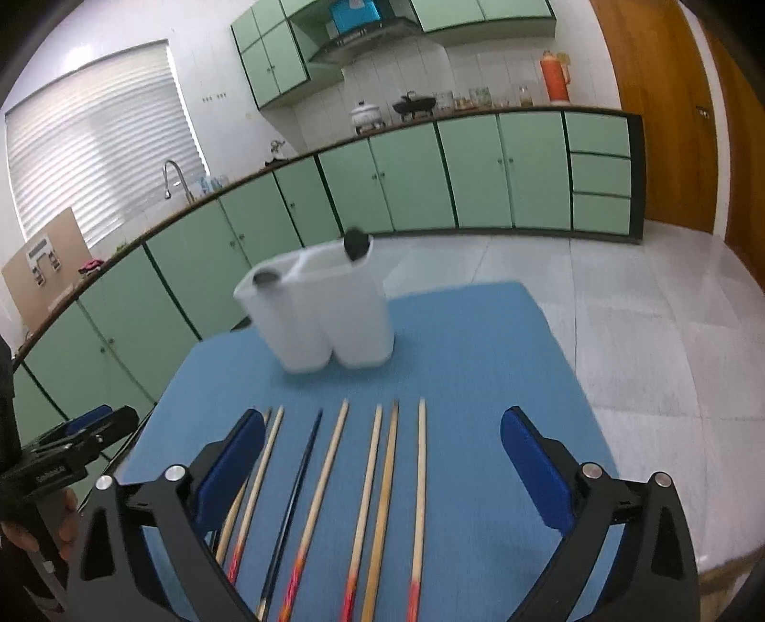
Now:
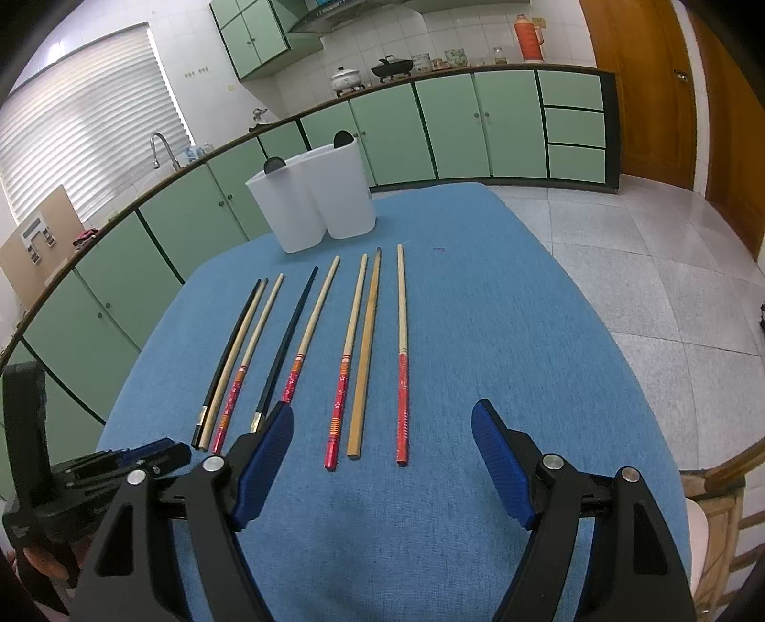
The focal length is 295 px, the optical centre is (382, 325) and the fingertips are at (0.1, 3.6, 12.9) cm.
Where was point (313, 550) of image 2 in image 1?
out of view
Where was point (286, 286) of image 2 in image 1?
[284, 432]
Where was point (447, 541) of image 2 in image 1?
out of view
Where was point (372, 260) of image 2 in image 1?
[388, 419]
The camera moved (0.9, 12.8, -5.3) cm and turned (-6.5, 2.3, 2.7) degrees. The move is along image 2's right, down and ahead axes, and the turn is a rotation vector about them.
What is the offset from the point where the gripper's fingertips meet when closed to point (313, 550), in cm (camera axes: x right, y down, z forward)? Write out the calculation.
In image 1: out of view, so can't triangulate
Estimated depth ≈ 12.8 cm
Right of the camera ≈ -3.9 cm
Down from the camera ≈ 12.8 cm
Offset = (right, down, depth) − fingertips = (-3.9, 12.8, 12.8) − (0.1, 3.6, 12.9) = (-4.0, 9.2, -0.1) cm
Between the fingers? no
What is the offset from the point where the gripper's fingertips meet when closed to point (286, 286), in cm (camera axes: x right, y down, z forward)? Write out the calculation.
In image 1: (284, 432)
Lens distortion: too large to triangulate
Estimated depth ≈ 34.1 cm
Right of the camera ≈ -11.7 cm
Down from the camera ≈ -4.8 cm
Offset = (right, down, depth) − fingertips = (-11.7, -4.8, 34.1) − (0.1, 3.6, 12.9) = (-11.8, -8.4, 21.2) cm
Between the fingers? no
